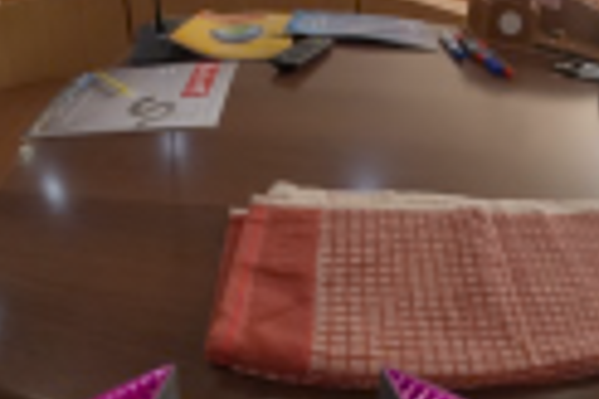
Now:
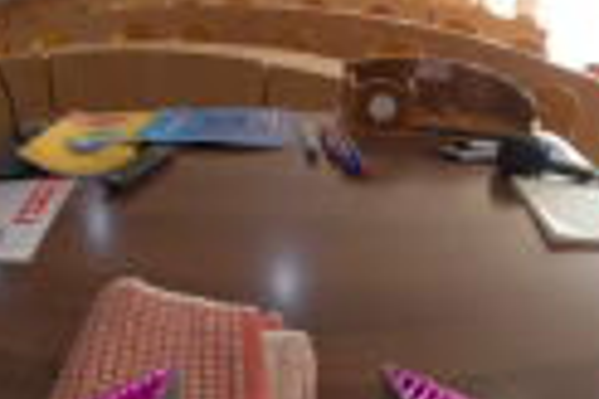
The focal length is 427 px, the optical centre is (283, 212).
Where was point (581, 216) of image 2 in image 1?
out of view
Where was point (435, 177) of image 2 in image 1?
[563, 87]
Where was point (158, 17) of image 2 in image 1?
out of view
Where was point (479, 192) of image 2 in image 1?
[593, 107]
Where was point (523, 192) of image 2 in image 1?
out of view
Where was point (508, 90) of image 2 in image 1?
out of view
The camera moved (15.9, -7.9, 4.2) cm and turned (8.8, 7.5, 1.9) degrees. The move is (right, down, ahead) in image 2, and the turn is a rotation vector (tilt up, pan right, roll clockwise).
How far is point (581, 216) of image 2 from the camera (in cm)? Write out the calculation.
Same point in image 1: out of view, so can't triangulate
Depth by eye: about 55.0 cm
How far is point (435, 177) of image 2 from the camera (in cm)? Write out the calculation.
Same point in image 1: (563, 87)
Lens distortion: too large to triangulate
Depth by eye: about 65.3 cm
